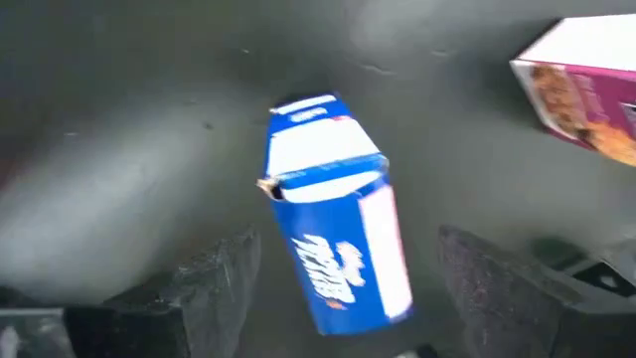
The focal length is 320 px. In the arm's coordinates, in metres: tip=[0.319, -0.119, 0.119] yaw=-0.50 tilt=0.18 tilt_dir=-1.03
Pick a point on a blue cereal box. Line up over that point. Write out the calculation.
Blue cereal box: at (325, 184)
Spot straight below the gripper: (350, 238)
Gap right in the picture: about -0.009 m
Gap up in the picture: about 0.023 m
Picture right, in the arm's axes = (cos(yaw), sin(yaw)) = (cos(-0.50), sin(-0.50)) = (0.878, -0.479)
Picture up, in the arm's axes = (-sin(yaw), cos(yaw)) = (0.479, 0.878)
Move = gap right * picture right + gap up * picture up = -0.009 * (0.878, -0.479) + 0.023 * (0.479, 0.878) = (0.003, 0.025) m
Target = tip + move = (0.319, -0.119) + (0.003, 0.025) = (0.322, -0.094) m
Length of the move = sqrt(0.003^2 + 0.025^2) = 0.025 m
Lined up already (within 0.02 m)? 0.025 >= 0.02, so no
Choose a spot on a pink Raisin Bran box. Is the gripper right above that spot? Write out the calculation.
Pink Raisin Bran box: at (574, 69)
Spot straight below the gripper: (350, 238)
Gap right in the picture: about 0.133 m
Gap up in the picture: about 0.046 m
Picture right, in the arm's axes = (cos(yaw), sin(yaw)) = (cos(-0.50), sin(-0.50)) = (0.878, -0.479)
Picture up, in the arm's axes = (-sin(yaw), cos(yaw)) = (0.479, 0.878)
Move = gap right * picture right + gap up * picture up = 0.133 * (0.878, -0.479) + 0.046 * (0.479, 0.878) = (0.139, -0.023) m
Target = tip + move = (0.319, -0.119) + (0.139, -0.023) = (0.458, -0.142) m
Length of the move = sqrt(0.139^2 + (-0.023)^2) = 0.141 m
Lined up (within 0.02 m)? 0.141 >= 0.02, so no
